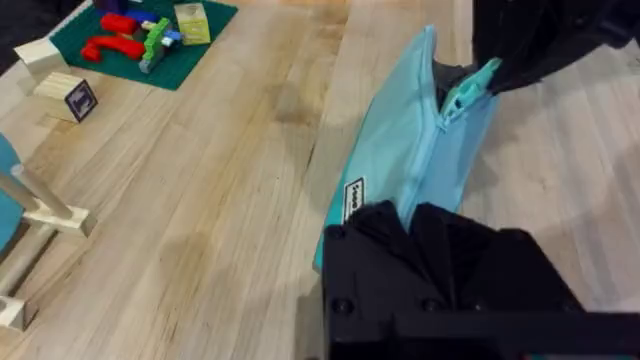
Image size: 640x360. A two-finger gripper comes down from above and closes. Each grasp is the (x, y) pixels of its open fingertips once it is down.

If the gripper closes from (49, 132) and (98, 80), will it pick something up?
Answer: Yes

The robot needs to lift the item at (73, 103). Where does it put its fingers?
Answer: [[29, 98], [106, 116]]

